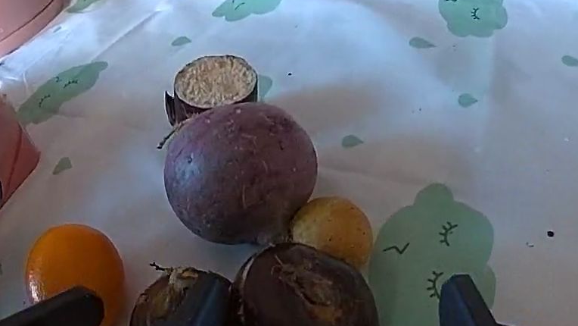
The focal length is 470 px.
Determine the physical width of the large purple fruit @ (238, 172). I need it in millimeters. Best guess: 51 mm.
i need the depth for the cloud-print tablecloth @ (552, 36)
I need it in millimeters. The camera is 243 mm from the cloud-print tablecloth @ (552, 36).
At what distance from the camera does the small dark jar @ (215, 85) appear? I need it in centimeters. Looks like 18.1 cm.
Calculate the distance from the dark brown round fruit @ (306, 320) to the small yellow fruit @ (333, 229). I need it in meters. Somewhere around 0.038 m.
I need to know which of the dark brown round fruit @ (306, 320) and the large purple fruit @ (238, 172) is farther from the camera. It's the large purple fruit.
